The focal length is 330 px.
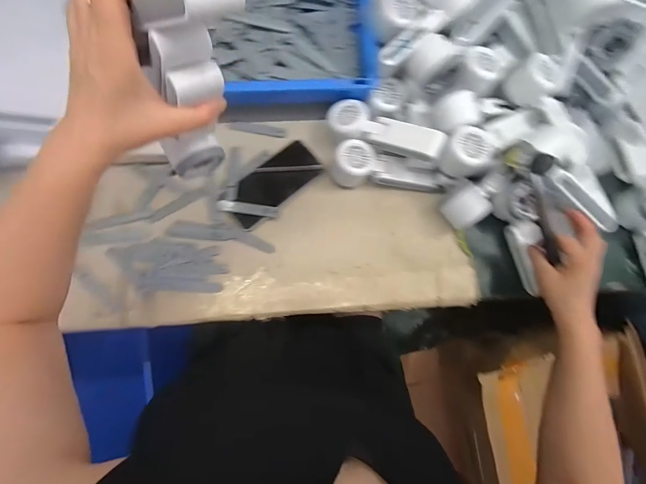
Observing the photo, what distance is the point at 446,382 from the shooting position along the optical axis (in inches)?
33.71

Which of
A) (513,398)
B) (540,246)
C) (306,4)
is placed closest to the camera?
(540,246)

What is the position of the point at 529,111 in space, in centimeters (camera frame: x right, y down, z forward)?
(29.9, -18.8, 47.1)

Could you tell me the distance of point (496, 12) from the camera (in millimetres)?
439

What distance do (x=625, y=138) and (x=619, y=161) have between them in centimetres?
3.4

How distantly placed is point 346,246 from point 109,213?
360 mm

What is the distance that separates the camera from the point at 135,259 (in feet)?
1.52

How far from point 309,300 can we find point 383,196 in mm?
194

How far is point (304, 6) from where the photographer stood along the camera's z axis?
49.8 cm

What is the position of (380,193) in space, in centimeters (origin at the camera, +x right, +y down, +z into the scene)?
(8.9, -7.5, 50.5)

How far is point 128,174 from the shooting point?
1.612 ft

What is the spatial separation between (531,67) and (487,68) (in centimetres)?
6.4

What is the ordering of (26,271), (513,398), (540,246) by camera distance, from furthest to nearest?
1. (513,398)
2. (540,246)
3. (26,271)

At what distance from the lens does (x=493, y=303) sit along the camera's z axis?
0.77 meters

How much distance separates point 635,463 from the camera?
734mm

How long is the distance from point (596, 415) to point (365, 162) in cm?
41.1

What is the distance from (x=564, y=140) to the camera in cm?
46.0

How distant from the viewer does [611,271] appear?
0.54 m

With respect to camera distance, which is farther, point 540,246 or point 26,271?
point 540,246

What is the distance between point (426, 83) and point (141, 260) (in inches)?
18.82

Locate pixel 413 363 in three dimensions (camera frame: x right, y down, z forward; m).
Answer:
(0.264, 0.354, 0.945)

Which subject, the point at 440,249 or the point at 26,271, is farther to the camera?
the point at 440,249

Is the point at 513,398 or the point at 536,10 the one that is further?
the point at 513,398
